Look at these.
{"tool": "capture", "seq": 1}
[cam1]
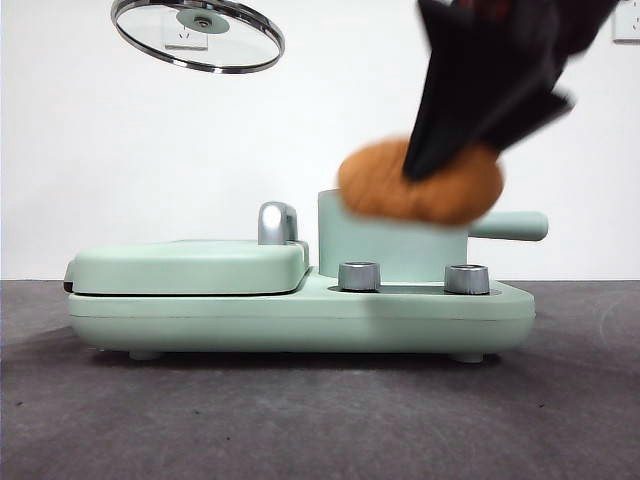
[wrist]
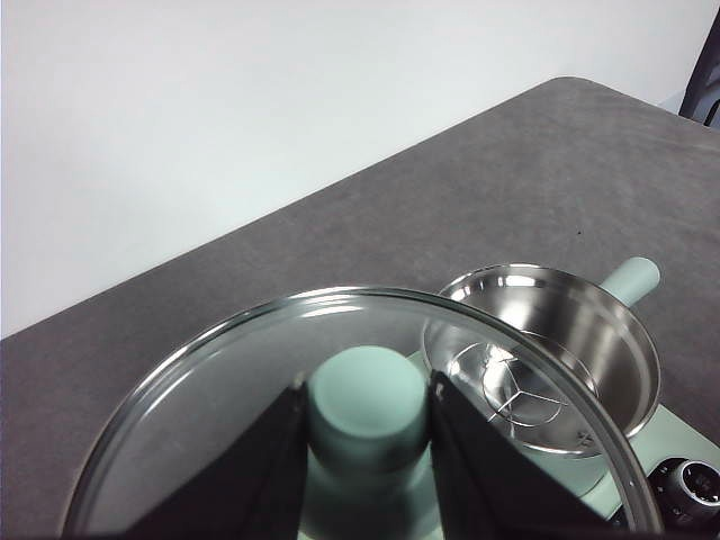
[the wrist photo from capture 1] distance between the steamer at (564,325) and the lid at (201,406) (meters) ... 0.292
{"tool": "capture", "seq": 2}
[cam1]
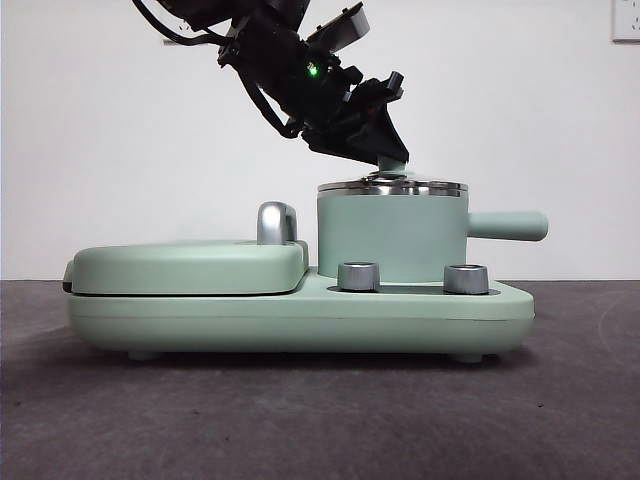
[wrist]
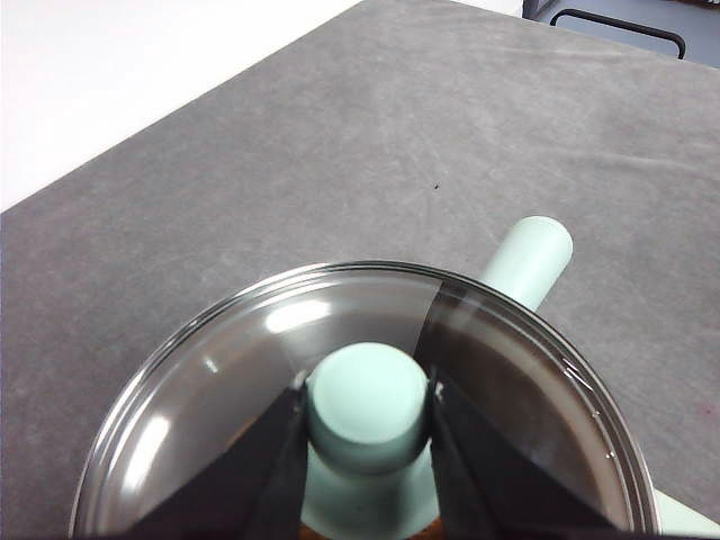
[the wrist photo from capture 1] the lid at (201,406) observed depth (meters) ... 0.171
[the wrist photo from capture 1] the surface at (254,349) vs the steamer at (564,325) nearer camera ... surface at (254,349)
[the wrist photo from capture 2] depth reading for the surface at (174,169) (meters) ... 0.467
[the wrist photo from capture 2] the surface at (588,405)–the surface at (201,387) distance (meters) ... 0.127
